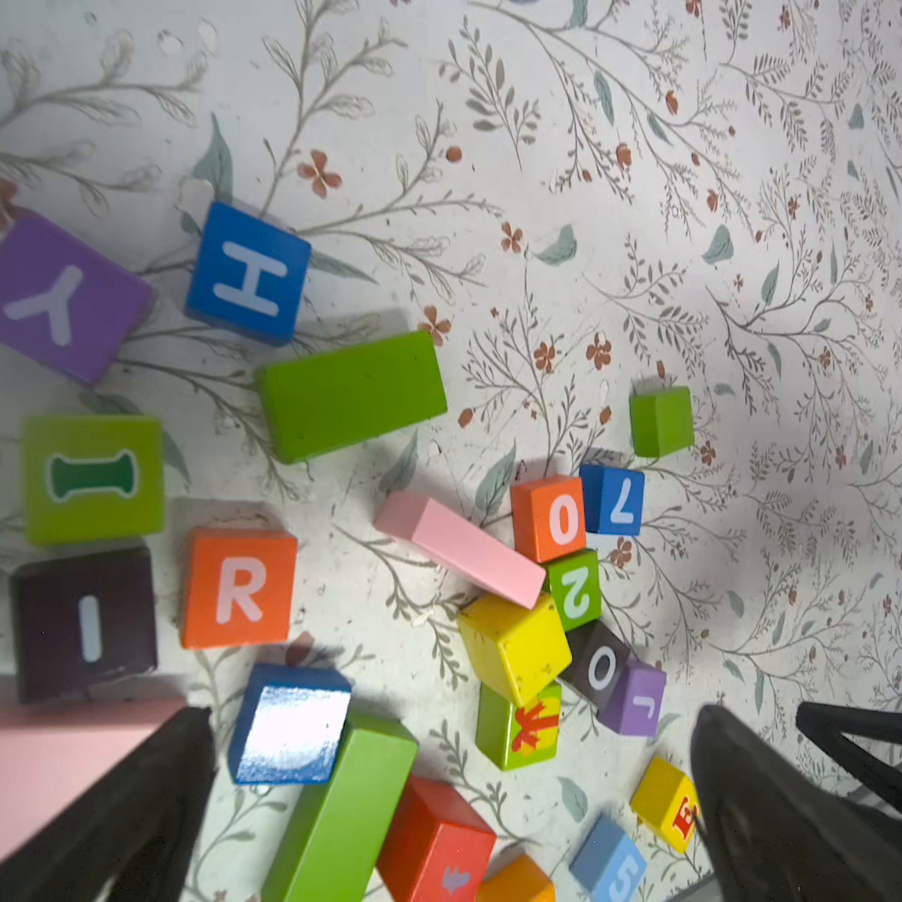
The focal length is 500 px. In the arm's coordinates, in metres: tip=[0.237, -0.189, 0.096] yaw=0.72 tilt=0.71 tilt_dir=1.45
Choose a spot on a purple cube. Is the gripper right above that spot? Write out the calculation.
Purple cube: pixel (631, 712)
Where the gripper would land: (320, 601)
Offset right in the picture ~ 0.141 m
Offset up in the picture ~ -0.069 m
Picture right, in the arm's axes = (cos(yaw), sin(yaw)) = (cos(0.72), sin(0.72)) = (0.752, 0.659)
Picture up, in the arm's axes = (-sin(yaw), cos(yaw)) = (-0.659, 0.752)
Move = offset right * picture right + offset up * picture up = 0.141 * (0.752, 0.659) + (-0.069) * (-0.659, 0.752) = (0.152, 0.041) m
Target = tip + move = (0.237, -0.189) + (0.152, 0.041) = (0.389, -0.148) m
Distance to move = sqrt(0.152**2 + 0.041**2) = 0.157 m
Lined up (within 0.02 m)? 0.157 >= 0.02, so no
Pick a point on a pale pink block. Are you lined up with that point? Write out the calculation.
Pale pink block: pixel (416, 518)
Where the gripper would land: (320, 601)
Offset right in the picture ~ 0.024 m
Offset up in the picture ~ 0.028 m
Picture right, in the arm's axes = (cos(yaw), sin(yaw)) = (cos(0.72), sin(0.72)) = (0.752, 0.659)
Picture up, in the arm's axes = (-sin(yaw), cos(yaw)) = (-0.659, 0.752)
Move = offset right * picture right + offset up * picture up = 0.024 * (0.752, 0.659) + 0.028 * (-0.659, 0.752) = (0.000, 0.037) m
Target = tip + move = (0.237, -0.189) + (0.000, 0.037) = (0.237, -0.152) m
Distance to move = sqrt(0.000**2 + 0.037**2) = 0.037 m
Lined up (within 0.02 m)? 0.037 >= 0.02, so no
